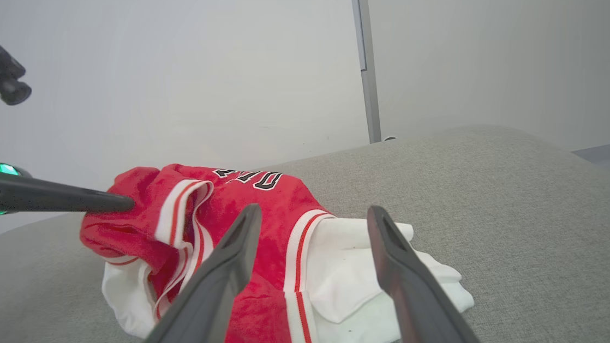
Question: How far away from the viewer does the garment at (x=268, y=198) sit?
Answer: Approximately 0.244 meters

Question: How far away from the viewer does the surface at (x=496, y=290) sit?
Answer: Approximately 0.191 meters

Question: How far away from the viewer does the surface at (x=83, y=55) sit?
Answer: Approximately 0.550 meters

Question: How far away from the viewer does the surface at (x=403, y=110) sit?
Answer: Approximately 0.638 meters

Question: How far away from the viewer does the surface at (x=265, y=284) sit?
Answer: Approximately 0.200 meters

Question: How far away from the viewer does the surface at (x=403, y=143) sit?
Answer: Approximately 0.422 meters

